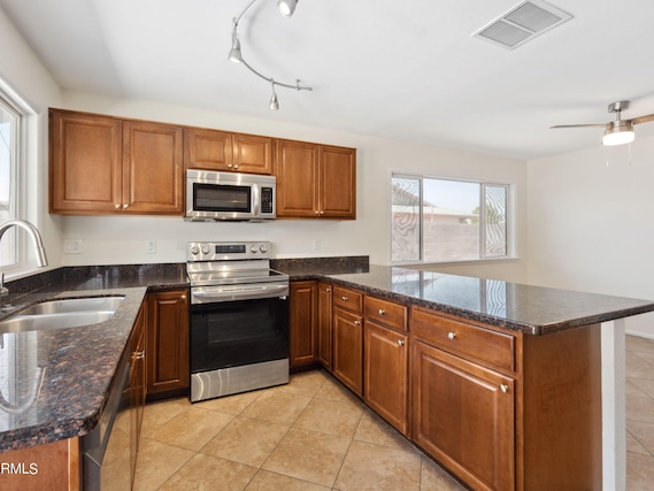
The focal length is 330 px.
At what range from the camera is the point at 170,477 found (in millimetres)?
1682

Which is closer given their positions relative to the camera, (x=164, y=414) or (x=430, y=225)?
(x=164, y=414)

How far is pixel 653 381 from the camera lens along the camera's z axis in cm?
283

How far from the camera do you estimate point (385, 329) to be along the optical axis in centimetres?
205

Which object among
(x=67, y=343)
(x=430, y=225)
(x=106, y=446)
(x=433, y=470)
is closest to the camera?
(x=106, y=446)

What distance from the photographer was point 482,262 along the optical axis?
470 centimetres

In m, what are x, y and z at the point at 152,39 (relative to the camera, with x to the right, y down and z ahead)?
(-1.04, -1.22, 1.95)

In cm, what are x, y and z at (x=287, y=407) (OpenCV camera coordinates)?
(-28, 117, 237)

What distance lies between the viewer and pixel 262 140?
295 cm

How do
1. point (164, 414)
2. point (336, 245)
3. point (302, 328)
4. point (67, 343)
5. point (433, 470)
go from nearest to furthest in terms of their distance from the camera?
point (67, 343) < point (433, 470) < point (164, 414) < point (302, 328) < point (336, 245)

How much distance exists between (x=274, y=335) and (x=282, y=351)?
0.53ft

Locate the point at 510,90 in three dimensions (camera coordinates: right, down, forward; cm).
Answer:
(147, -124, 266)

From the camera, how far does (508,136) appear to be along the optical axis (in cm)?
386

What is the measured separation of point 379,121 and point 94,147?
2.50 m

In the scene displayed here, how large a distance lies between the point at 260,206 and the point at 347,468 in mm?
2013

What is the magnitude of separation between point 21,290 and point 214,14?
190cm

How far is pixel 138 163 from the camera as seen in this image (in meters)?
2.54

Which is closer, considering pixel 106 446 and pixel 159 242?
pixel 106 446

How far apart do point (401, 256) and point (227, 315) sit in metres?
2.40

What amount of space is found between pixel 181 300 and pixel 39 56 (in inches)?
71.7

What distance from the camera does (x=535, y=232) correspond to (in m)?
5.03

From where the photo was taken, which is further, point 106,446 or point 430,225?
point 430,225

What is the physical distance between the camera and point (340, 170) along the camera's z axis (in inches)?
131
